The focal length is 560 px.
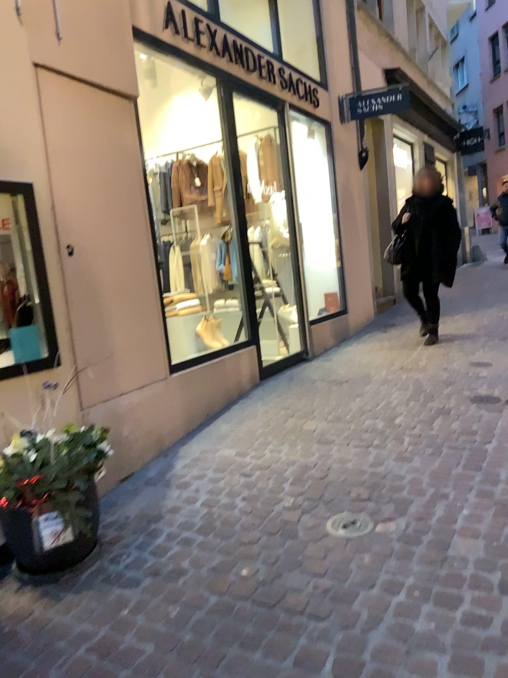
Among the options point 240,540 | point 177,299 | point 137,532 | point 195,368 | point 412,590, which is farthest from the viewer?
point 177,299

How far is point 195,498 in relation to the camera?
285 cm

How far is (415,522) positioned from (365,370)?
8.04 feet

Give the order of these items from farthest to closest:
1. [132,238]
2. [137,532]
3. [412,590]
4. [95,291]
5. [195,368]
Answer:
[195,368] > [132,238] > [95,291] > [137,532] > [412,590]

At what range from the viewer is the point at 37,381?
244 centimetres

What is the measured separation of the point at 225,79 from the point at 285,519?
11.4ft

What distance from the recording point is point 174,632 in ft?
6.23

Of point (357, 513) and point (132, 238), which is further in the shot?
point (132, 238)

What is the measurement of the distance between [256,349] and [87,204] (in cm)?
207

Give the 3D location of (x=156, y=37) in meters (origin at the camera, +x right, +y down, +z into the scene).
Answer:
(-0.64, -1.96, 3.72)

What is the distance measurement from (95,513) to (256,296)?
2733mm

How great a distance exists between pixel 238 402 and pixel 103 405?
135 cm

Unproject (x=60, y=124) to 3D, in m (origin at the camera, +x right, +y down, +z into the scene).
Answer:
(-0.99, -1.06, 2.87)

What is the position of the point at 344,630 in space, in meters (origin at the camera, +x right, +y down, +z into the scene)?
(0.30, 0.97, 1.81)

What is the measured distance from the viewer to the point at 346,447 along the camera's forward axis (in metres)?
3.24

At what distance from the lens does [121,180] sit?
3.31 m

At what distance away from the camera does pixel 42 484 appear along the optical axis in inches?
89.3

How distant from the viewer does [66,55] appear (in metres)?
2.91

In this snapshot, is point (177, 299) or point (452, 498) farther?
point (177, 299)

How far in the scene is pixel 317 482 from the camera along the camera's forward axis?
9.40 ft

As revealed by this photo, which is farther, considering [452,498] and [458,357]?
[458,357]

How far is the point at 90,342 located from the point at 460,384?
266cm

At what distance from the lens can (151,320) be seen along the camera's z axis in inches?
137
